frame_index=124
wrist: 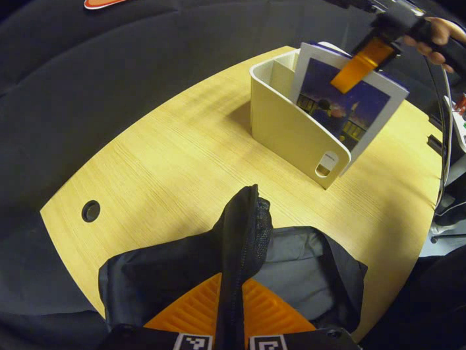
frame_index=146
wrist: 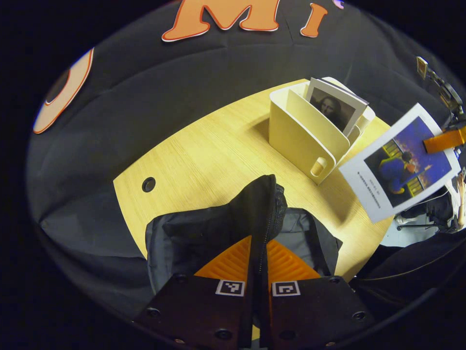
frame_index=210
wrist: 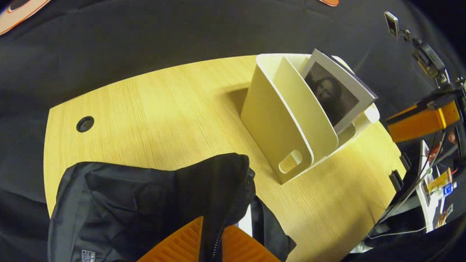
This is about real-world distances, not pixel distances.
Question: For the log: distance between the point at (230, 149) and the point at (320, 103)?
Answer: Roughly 25.1 centimeters

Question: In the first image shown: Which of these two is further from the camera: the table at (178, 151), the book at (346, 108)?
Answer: The table

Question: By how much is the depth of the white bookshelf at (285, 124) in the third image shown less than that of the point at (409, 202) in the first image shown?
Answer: 7.7 centimeters

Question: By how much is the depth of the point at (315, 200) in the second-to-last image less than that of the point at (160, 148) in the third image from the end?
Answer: 11.0 centimeters

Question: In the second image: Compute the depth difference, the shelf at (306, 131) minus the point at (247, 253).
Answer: Roughly 20.2 centimeters

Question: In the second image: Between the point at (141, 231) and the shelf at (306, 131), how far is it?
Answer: Roughly 56.9 centimeters

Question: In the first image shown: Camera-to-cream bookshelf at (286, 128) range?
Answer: Roughly 38.4 centimeters

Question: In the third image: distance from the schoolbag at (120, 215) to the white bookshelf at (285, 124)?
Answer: Roughly 33.5 centimeters

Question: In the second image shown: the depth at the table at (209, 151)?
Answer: Roughly 51.6 centimeters

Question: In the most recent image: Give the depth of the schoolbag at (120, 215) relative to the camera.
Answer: Roughly 21.2 centimeters

